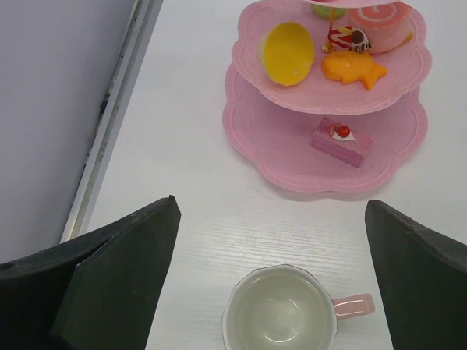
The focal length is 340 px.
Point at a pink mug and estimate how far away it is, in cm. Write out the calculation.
Position in the image: (281, 312)
Opposite edges: (225, 307), (374, 307)
Span in the image = 374 - 225 = 149 px
Physical span ~ 11.6 cm
Depth = focal length * physical span / span in the image = 340 * 11.6 / 149 = 26.5 cm
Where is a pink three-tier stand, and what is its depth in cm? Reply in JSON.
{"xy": [275, 143], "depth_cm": 42.4}
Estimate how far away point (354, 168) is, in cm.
40.8
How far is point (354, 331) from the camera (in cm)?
34.5
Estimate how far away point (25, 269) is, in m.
0.070
